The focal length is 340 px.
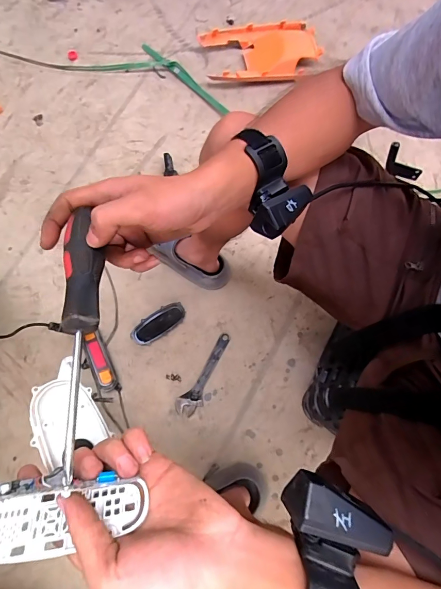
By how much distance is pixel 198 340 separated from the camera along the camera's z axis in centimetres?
77.1

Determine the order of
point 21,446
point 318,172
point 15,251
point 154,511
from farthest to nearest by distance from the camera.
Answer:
point 15,251 → point 21,446 → point 318,172 → point 154,511

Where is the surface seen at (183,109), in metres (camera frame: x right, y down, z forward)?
(-0.114, -0.569, 1.022)

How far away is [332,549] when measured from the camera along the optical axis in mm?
230

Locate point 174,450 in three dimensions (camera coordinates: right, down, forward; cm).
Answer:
(-9.4, 31.0, 69.3)

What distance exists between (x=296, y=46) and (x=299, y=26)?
127mm

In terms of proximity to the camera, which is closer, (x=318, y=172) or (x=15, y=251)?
(x=318, y=172)

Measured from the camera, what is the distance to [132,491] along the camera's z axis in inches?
9.37

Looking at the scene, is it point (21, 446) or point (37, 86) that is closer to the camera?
point (21, 446)

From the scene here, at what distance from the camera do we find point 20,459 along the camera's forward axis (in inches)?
27.19

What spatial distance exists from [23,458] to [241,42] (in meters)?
1.341

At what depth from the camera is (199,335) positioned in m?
0.774

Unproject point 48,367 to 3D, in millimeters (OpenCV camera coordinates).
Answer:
(-389, 162, 759)

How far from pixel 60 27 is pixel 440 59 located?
144.3 centimetres

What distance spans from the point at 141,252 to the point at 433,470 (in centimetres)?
33.3

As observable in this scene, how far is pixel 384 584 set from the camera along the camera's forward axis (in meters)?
0.232

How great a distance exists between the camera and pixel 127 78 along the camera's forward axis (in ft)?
3.559

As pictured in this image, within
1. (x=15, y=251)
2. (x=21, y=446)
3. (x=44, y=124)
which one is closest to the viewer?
(x=21, y=446)

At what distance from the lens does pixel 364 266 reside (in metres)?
0.436

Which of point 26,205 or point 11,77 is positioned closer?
point 26,205

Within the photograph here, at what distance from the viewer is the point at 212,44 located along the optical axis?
1.104m

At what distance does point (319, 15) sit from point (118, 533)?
152.2 cm

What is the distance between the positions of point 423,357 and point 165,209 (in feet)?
1.058
